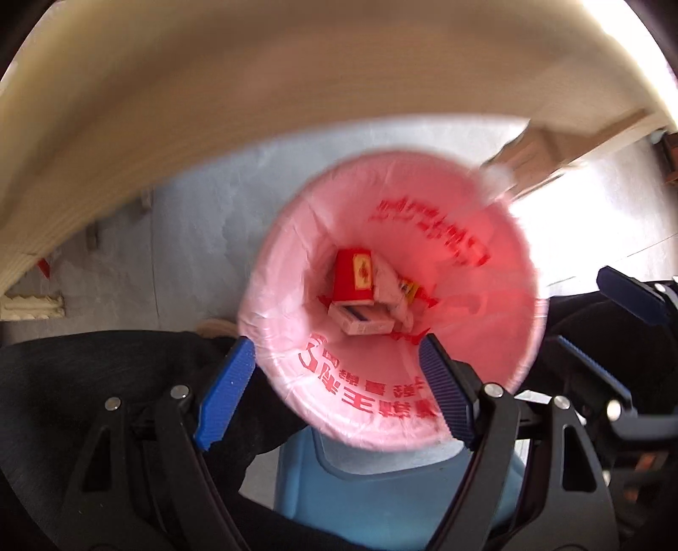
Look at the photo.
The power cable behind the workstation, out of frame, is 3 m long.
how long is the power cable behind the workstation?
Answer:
3 m
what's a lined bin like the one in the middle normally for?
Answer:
holding trash
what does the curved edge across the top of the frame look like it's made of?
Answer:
It looks like it's made of wood.
distance from camera to point column 256, row 335?
Answer:
18.7 cm.
For this image, is the camera closer to point column 202, row 414 or not, when compared with the white carton located at column 360, row 321? Return a boolean.
Answer:
True
At what distance from the camera does the red box located at column 355, row 275 appear?
Answer:
38.2 cm.
Does the camera see point column 401, row 365 from a shorter distance than point column 170, row 282? Return a boolean.
Answer:
True
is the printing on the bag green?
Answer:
no, the printing is red
